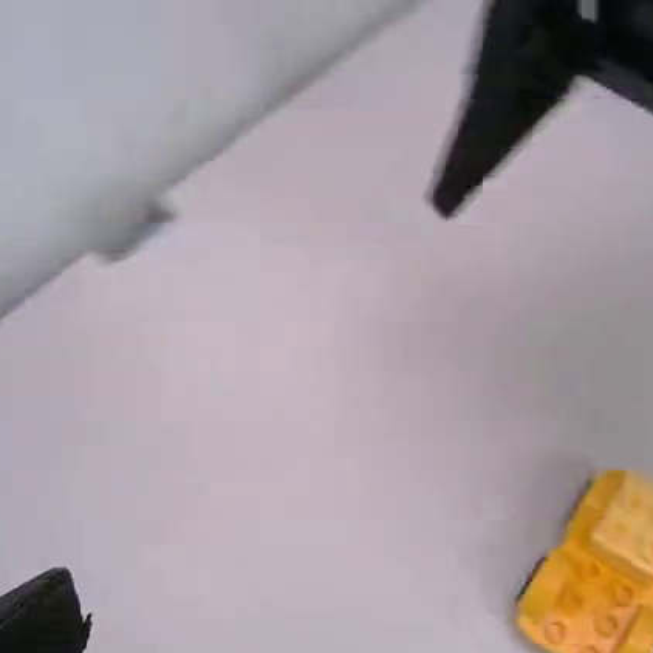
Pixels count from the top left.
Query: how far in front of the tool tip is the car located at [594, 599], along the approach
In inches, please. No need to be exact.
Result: That'd be 5 in.
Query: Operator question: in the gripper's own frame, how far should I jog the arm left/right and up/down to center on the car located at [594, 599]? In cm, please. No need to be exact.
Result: It's 10 cm right and 13 cm down in the gripper's frame.
